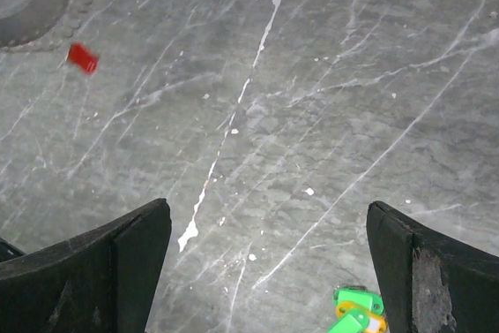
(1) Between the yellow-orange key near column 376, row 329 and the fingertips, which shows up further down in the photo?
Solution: In the photo, the yellow-orange key near column 376, row 329 appears further down.
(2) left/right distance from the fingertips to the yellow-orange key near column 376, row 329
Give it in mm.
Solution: Should be 92 mm right.
